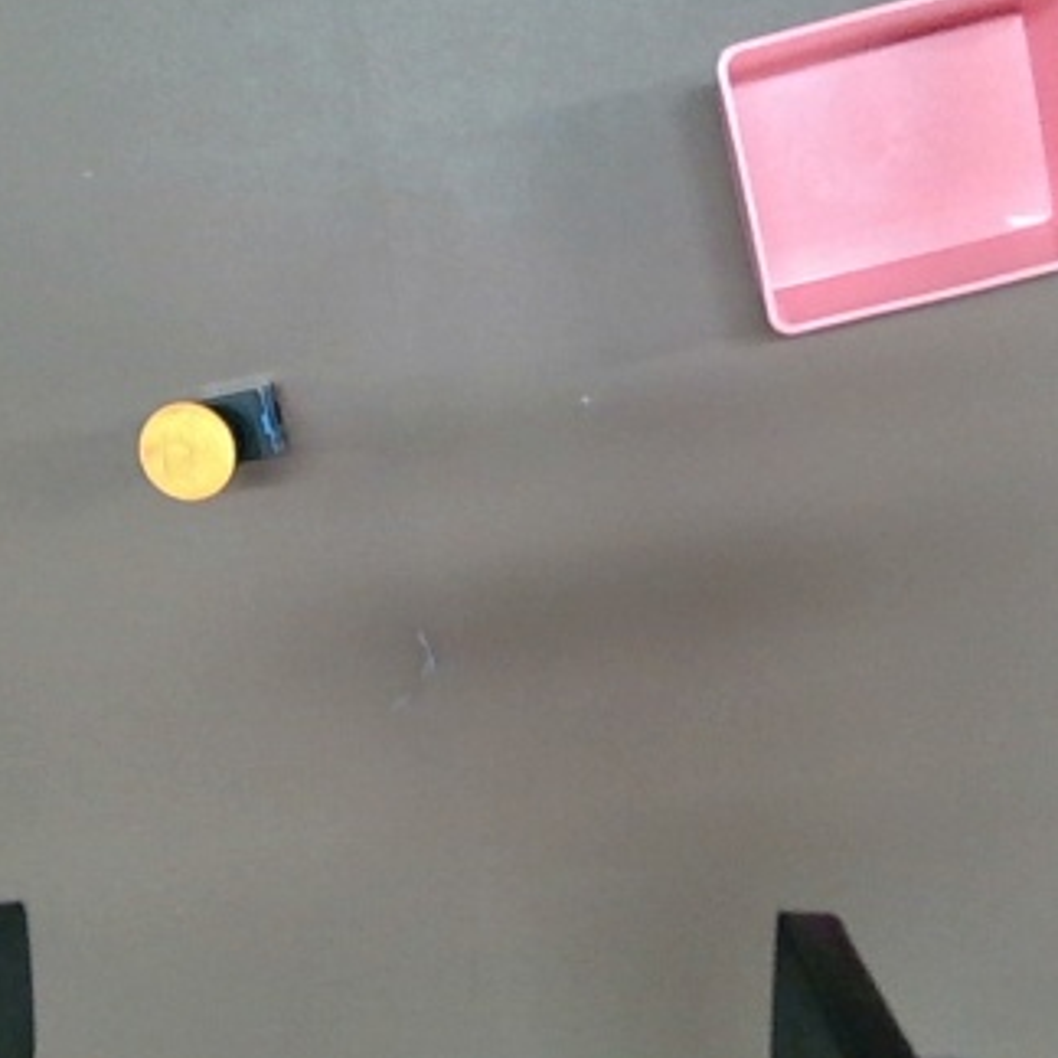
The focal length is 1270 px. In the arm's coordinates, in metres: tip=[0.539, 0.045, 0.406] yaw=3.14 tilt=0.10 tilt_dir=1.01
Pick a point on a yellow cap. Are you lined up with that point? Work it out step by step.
Yellow cap: pixel (187, 445)
Spot straight below the gripper: (513, 435)
Offset right in the image ≈ -0.123 m
Offset up in the image ≈ 0.010 m
Image right, in the arm's axes = (cos(yaw), sin(yaw)) = (cos(3.14), sin(3.14)) = (-1.000, 0.002)
Image up, in the arm's axes = (-sin(yaw), cos(yaw)) = (-0.002, -1.000)
Move = offset right · image right + offset up · image up = -0.123 · (-1.000, 0.002) + 0.010 · (-0.002, -1.000) = (0.123, -0.010) m
Goal = tip + move = (0.539, 0.045) + (0.123, -0.010) = (0.662, 0.035) m
Distance to move = √(0.123² + (-0.010)²) = 0.123 m
Lined up (within 0.02 m)? 0.123 ≥ 0.02, so no
